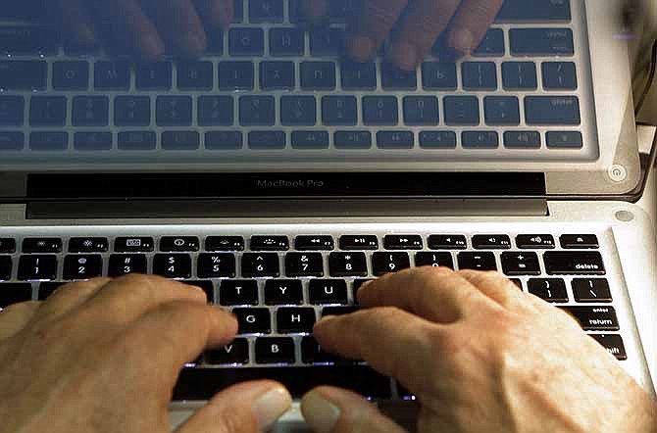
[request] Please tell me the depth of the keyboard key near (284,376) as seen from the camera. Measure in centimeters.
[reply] 46.9 centimeters
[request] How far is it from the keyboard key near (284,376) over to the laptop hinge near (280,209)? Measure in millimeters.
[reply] 86 millimeters
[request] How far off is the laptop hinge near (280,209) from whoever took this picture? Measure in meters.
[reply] 0.521 meters
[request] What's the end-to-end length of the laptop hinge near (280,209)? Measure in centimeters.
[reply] 23.3 centimeters
